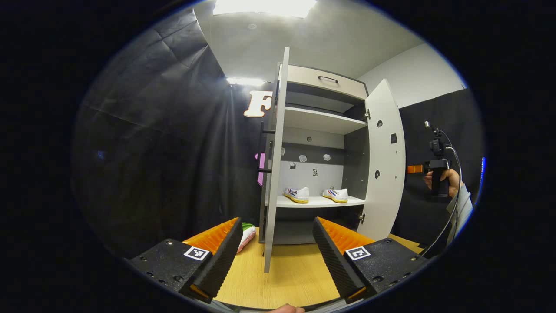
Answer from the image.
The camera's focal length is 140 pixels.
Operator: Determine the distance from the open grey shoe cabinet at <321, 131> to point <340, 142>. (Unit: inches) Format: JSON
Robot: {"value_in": 6.6}
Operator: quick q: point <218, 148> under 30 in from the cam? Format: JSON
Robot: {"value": false}
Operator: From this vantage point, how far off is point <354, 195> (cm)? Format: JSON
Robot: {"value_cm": 68.7}
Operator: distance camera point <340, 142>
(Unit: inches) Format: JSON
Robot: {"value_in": 35.3}
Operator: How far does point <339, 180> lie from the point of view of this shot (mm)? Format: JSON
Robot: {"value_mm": 875}
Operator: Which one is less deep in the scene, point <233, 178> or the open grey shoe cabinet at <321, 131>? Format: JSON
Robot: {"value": "open grey shoe cabinet at <321, 131>"}
